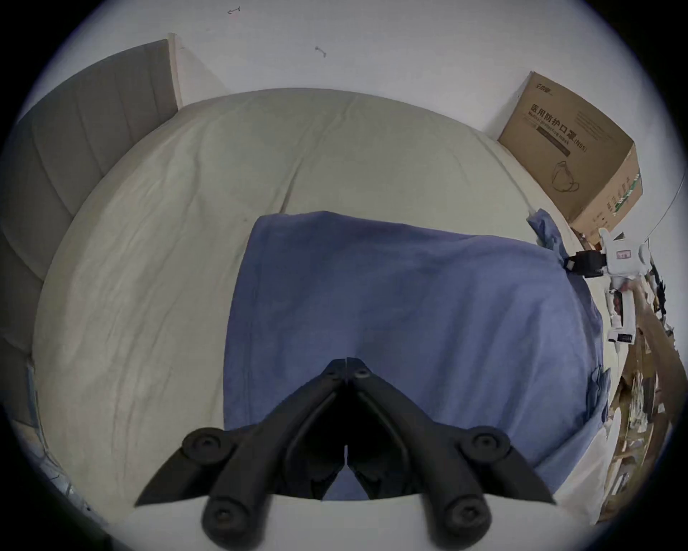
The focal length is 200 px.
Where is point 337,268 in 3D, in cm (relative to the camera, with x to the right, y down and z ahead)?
(-0.6, -0.6, 16.5)

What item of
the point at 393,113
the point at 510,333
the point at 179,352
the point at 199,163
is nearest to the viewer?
the point at 179,352

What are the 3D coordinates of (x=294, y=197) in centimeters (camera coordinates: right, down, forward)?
(-5.3, -8.4, 20.2)

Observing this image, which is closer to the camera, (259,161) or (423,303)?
(423,303)

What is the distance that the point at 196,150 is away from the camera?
244 mm

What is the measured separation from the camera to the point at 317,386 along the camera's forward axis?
81mm

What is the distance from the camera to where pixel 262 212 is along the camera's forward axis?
0.611 feet

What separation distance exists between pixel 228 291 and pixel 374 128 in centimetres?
40.8

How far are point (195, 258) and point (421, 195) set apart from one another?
26.5 centimetres

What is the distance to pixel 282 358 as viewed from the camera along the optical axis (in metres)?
0.126

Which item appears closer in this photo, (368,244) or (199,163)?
(368,244)

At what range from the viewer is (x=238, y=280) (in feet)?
0.485

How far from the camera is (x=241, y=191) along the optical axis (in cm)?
19.8

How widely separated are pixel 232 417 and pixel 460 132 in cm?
85.9

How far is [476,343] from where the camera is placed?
0.152m

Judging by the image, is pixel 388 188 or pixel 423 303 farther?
pixel 388 188

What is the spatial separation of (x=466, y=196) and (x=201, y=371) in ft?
1.241

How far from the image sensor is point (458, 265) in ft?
0.622

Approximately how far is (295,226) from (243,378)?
0.132 metres

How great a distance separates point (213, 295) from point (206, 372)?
0.196 ft

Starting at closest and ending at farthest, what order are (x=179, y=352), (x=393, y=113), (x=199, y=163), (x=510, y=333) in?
(x=179, y=352), (x=510, y=333), (x=199, y=163), (x=393, y=113)

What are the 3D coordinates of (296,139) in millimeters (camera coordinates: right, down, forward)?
(-77, -223, 277)

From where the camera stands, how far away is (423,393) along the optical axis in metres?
0.128
